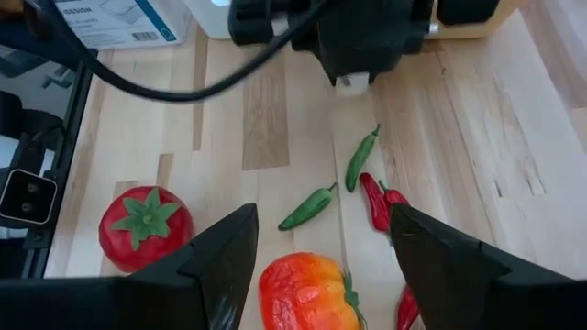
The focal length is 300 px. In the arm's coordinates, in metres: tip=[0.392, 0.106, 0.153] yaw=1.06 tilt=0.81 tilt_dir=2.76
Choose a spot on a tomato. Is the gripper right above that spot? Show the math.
Tomato: pixel (145, 224)
Going straight down, the gripper lands at: (334, 258)
Error right in the image ≈ -0.135 m
Error up in the image ≈ 0.023 m
Image right, in the arm's axes = (cos(yaw), sin(yaw)) = (cos(1.06), sin(1.06)) = (0.489, 0.872)
Image up, in the arm's axes = (-sin(yaw), cos(yaw)) = (-0.872, 0.489)
Move = error right * image right + error up * image up = -0.135 * (0.489, 0.872) + 0.023 * (-0.872, 0.489) = (-0.086, -0.106) m
New position = tip + move = (0.392, 0.106) + (-0.086, -0.106) = (0.306, 0.000) m
Length of the move = sqrt((-0.086)^2 + (-0.106)^2) = 0.136 m
Lined up (within 0.02 m)? 0.136 >= 0.02, so no
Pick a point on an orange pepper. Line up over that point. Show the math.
Orange pepper: pixel (308, 298)
Going straight down, the gripper lands at: (334, 258)
Error right in the image ≈ -0.016 m
Error up in the image ≈ -0.026 m
Image right, in the arm's axes = (cos(yaw), sin(yaw)) = (cos(1.06), sin(1.06)) = (0.489, 0.872)
Image up, in the arm's axes = (-sin(yaw), cos(yaw)) = (-0.872, 0.489)
Move = error right * image right + error up * image up = -0.016 * (0.489, 0.872) + (-0.026) * (-0.872, 0.489) = (0.015, -0.027) m
New position = tip + move = (0.392, 0.106) + (0.015, -0.027) = (0.407, 0.079) m
Length of the move = sqrt(0.015^2 + (-0.027)^2) = 0.031 m
Lined up to begin with (within 0.02 m)? 0.031 >= 0.02, so no
